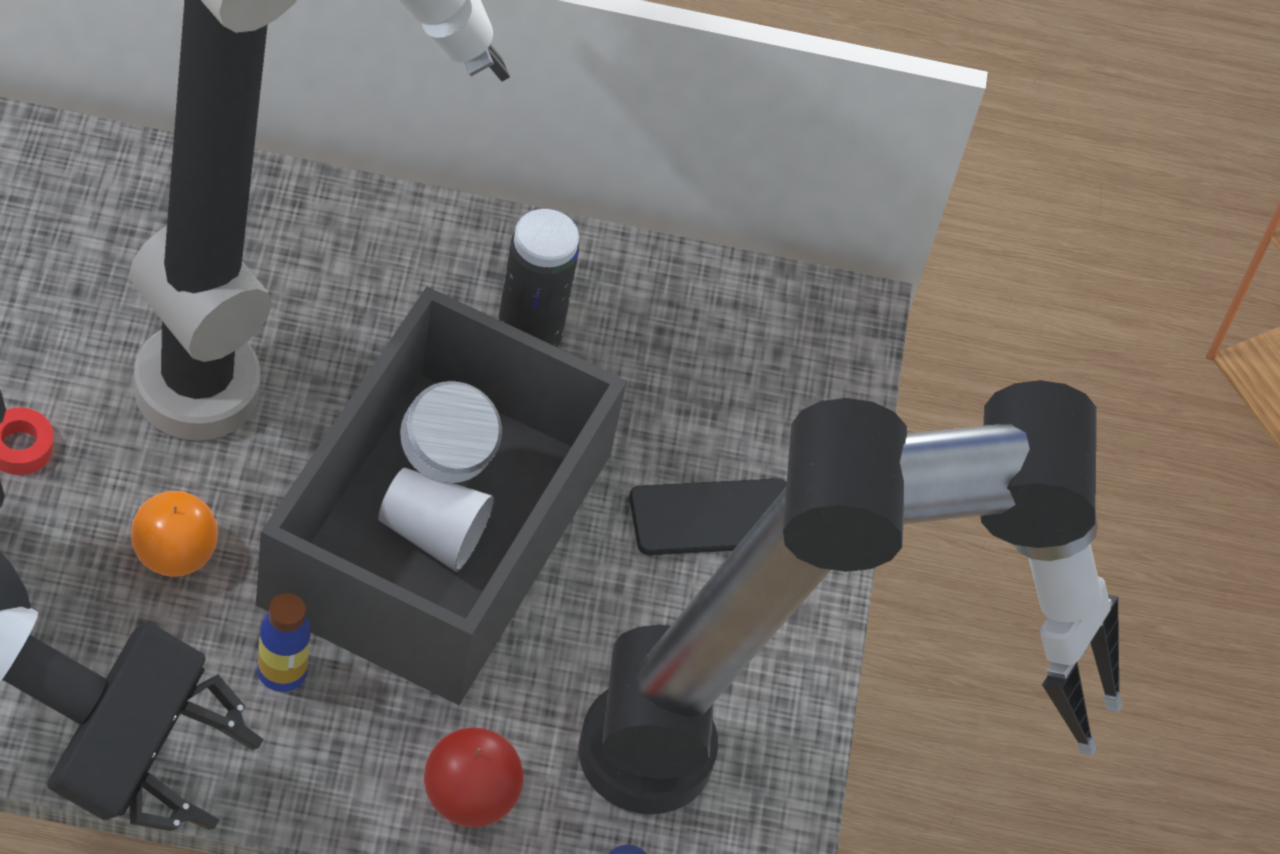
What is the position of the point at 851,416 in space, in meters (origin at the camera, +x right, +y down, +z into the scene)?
(0.157, -0.008, 2.426)

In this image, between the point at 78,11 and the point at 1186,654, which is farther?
the point at 1186,654

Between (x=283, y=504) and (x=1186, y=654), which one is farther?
(x=1186, y=654)

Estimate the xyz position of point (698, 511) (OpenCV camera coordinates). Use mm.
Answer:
(53, 76, 2946)

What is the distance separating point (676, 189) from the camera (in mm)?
3118

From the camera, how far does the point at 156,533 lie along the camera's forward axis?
2.794 meters

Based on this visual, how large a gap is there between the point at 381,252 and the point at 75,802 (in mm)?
705

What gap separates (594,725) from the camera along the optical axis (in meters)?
2.777

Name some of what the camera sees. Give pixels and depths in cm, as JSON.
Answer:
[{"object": "phone", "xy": [699, 514], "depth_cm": 294.4}, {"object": "jar", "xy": [540, 274], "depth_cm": 291.7}]

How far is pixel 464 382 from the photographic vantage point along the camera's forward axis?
2.974m

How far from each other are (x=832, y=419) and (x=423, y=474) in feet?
1.786

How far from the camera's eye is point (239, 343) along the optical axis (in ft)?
9.333

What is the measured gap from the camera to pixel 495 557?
2896mm

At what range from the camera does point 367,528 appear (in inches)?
113.99

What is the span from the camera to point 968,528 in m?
3.891

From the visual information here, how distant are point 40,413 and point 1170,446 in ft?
5.300

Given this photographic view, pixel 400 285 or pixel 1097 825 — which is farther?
pixel 1097 825

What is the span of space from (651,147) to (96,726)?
0.839 m
